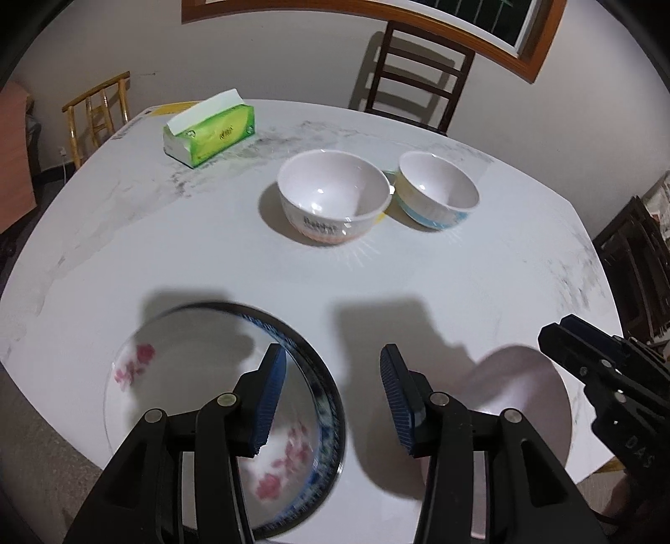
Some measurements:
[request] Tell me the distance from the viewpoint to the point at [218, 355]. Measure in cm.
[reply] around 19.1 cm
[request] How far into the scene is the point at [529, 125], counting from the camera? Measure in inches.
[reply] around 31.4 in
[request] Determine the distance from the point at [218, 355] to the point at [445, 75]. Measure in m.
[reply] around 1.208 m
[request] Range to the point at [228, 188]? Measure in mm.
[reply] around 302 mm
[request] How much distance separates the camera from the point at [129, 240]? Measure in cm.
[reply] around 24.3 cm
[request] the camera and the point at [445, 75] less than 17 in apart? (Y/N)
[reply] N
